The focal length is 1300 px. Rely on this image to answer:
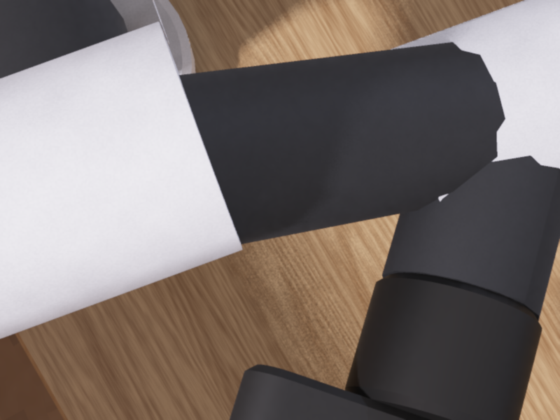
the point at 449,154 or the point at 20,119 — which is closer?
the point at 20,119

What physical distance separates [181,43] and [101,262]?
0.248 m

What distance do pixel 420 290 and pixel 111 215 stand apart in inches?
4.51

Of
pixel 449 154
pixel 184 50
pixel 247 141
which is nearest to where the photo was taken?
pixel 247 141

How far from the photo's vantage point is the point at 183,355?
2.002 ft

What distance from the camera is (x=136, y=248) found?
35.8 cm

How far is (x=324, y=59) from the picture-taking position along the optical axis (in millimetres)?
412

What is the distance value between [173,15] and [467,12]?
0.143 metres

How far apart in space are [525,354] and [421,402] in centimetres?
4.0

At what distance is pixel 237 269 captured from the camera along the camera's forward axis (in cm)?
61.4

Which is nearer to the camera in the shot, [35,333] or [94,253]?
[94,253]

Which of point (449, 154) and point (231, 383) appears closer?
point (449, 154)

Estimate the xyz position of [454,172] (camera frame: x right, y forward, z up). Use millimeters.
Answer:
(56, 419, 12)

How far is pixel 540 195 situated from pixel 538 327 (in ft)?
0.142

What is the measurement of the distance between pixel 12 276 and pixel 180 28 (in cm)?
26.0

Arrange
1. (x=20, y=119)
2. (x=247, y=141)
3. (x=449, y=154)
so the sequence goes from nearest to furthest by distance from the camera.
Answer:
(x=20, y=119)
(x=247, y=141)
(x=449, y=154)

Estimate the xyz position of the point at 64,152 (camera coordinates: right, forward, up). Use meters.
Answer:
(-0.058, 0.347, 0.015)

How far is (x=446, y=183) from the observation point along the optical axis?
0.421 metres

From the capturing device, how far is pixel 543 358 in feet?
2.001

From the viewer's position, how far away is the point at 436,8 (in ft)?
2.049

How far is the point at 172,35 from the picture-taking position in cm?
58.8

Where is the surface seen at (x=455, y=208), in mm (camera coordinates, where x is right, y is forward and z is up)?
(57, 423, 0)

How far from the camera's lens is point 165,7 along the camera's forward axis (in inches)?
23.22
